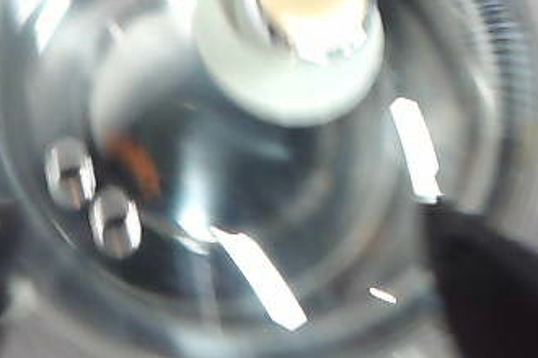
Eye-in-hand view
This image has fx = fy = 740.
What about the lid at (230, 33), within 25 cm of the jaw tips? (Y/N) Y
